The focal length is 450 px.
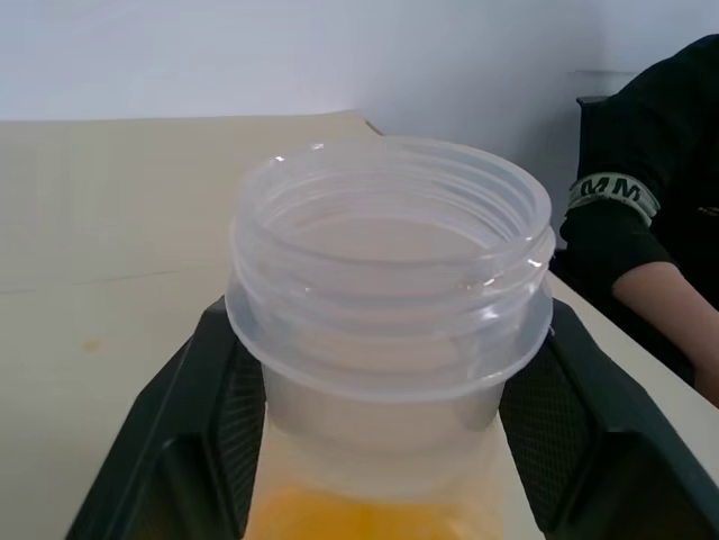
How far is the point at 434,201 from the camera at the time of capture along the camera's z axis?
8.3 centimetres

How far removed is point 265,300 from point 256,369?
0.015 meters

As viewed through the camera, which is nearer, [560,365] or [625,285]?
[560,365]

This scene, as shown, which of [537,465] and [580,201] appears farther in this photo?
[580,201]

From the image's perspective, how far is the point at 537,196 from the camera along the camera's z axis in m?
0.074

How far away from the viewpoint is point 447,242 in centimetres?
8.0

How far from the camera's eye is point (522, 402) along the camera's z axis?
0.073m

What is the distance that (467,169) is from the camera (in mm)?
80

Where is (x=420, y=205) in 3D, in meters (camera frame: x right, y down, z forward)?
(0.013, -0.012, 0.084)

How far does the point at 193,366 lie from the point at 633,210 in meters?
0.669

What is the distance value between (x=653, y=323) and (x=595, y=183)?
0.212 metres

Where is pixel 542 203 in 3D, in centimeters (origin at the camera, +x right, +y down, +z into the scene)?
(3.1, -1.1, 7.3)

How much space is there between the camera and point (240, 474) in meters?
0.066

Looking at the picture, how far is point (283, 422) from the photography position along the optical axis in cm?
7.2

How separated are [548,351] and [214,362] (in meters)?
0.050

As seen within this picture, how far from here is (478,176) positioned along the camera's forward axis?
0.258 feet
